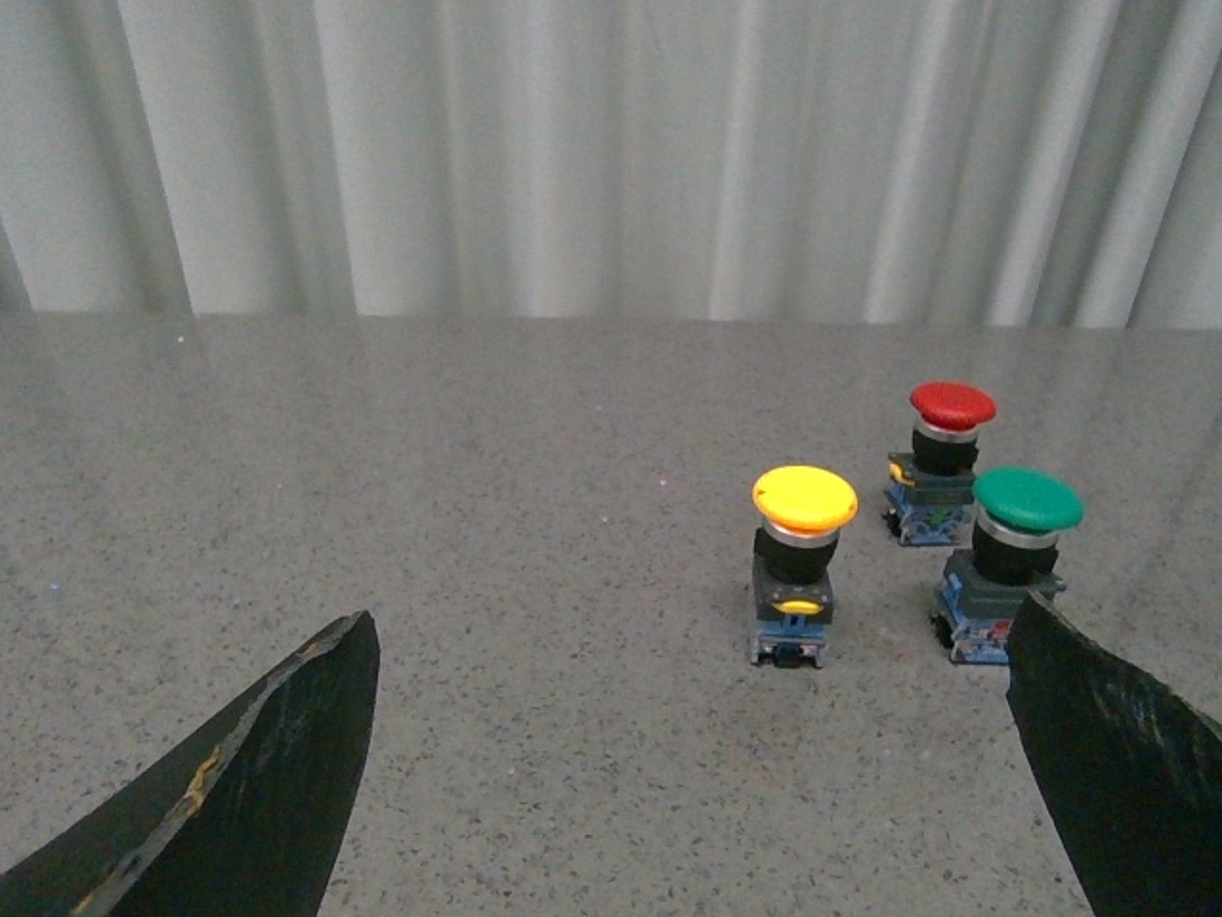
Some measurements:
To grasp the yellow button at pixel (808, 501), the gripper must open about 3.7 cm.
